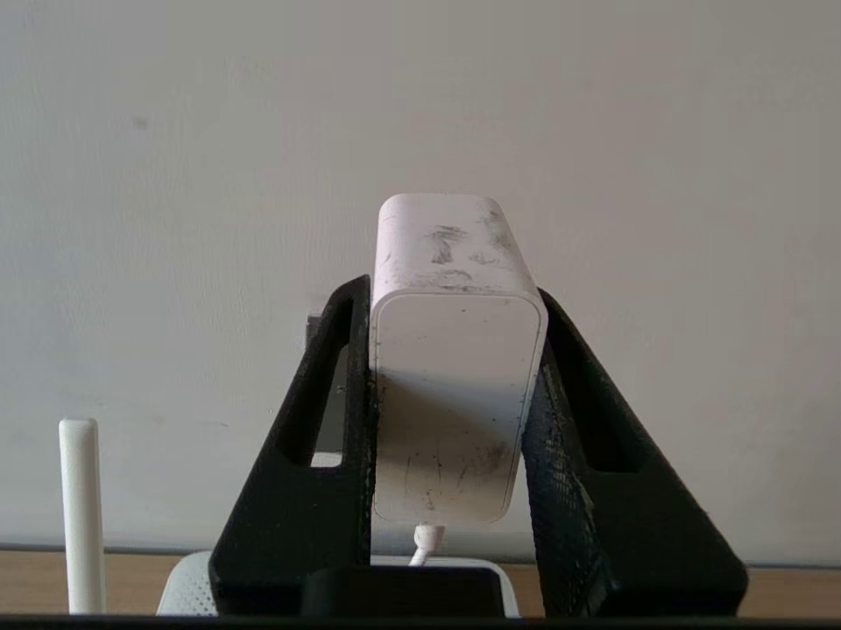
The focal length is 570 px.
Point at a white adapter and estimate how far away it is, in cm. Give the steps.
Position in the image: (459, 313)
Edge pixels: (370, 357), (539, 361)
Size in the image = √((539 − 370)² + (361 − 357)²) = 169 px
Actual size ≈ 2.9 cm
Distance = focal length × actual size / size in the image = 570 × 2.9 / 169 = 9.8 cm
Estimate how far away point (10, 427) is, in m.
0.309
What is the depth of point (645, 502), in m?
0.071
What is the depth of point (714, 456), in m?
0.376
